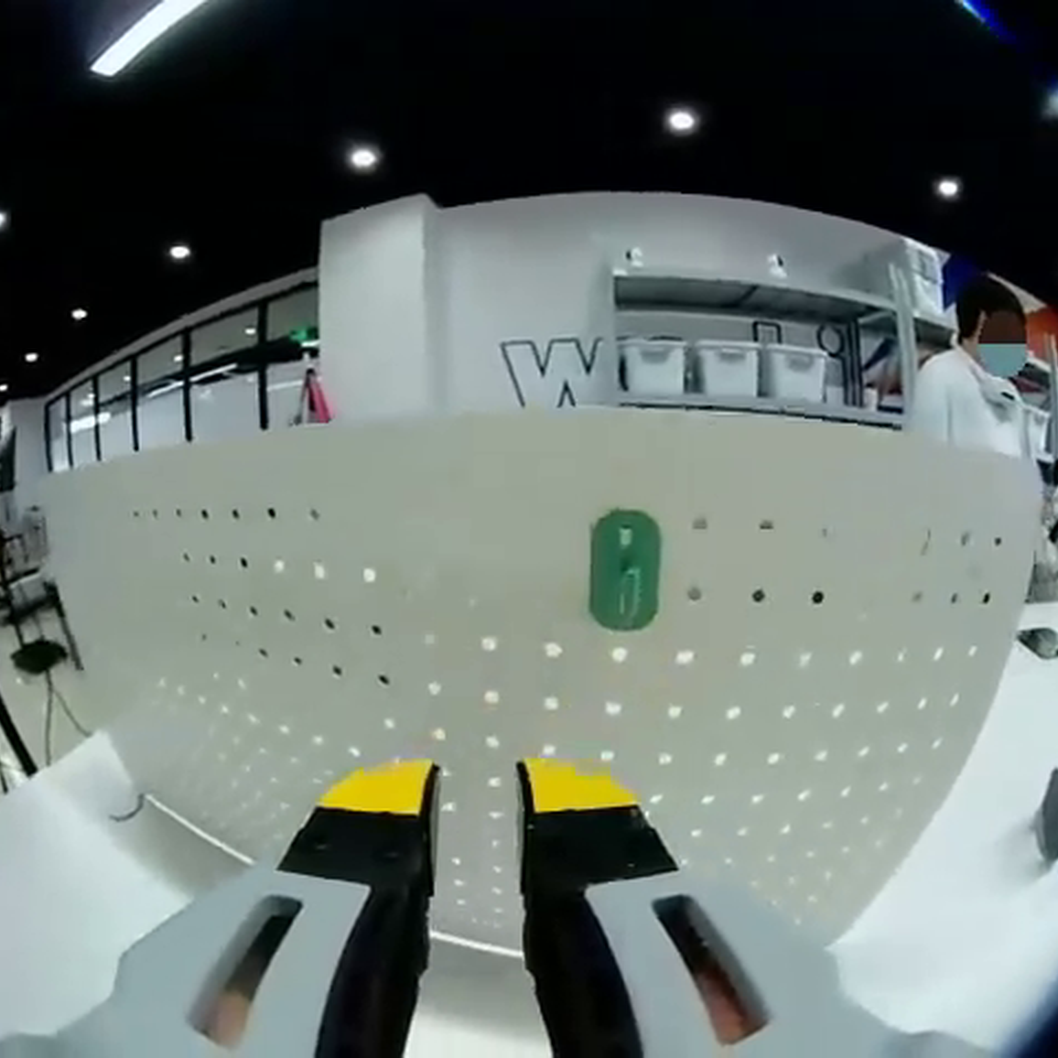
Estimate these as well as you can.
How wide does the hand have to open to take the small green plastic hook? approx. 26 millimeters
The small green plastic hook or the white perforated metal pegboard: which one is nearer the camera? the small green plastic hook
